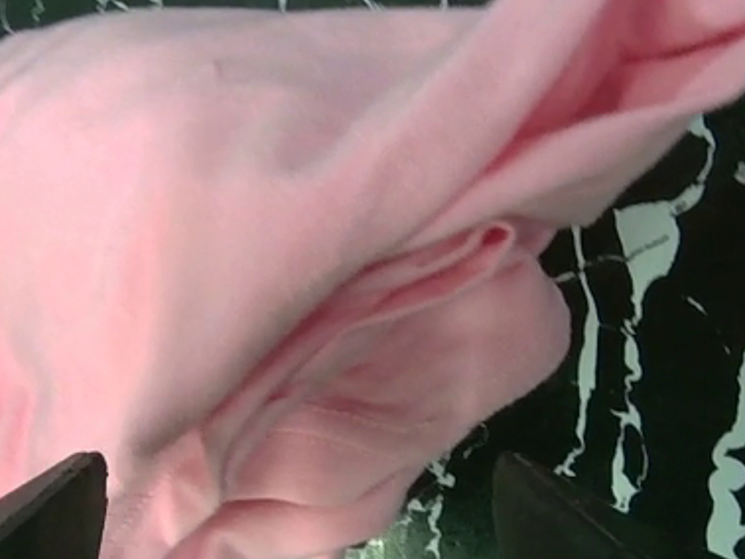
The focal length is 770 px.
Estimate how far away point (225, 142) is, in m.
0.148
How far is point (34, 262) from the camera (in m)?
0.178
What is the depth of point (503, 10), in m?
0.120
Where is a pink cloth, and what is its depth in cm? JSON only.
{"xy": [221, 248], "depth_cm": 14.4}
